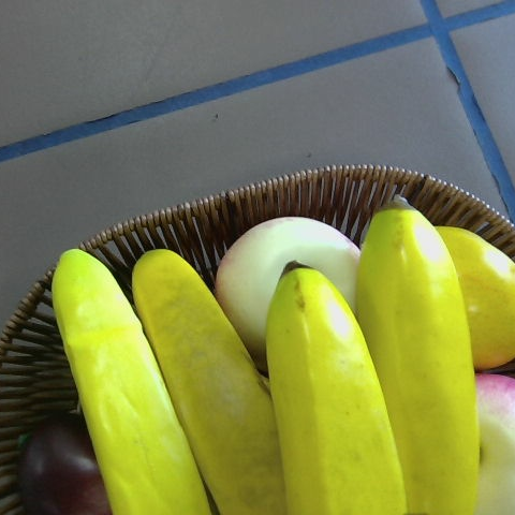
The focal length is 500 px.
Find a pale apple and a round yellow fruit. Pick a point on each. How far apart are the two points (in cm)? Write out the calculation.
Pale apple: pixel (252, 265), depth ≈ 22.9 cm
Round yellow fruit: pixel (502, 303), depth ≈ 21.9 cm
Gap across the image ≈ 11.1 cm
Depth gap = 22.9 − 21.9 = 1.0 cm
Distance = √(gap across the image² + depth gap²) = √(11.1² + 1.0²) = 11.1 cm
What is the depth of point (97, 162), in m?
0.319
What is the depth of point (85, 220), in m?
0.313
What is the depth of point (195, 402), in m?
0.204
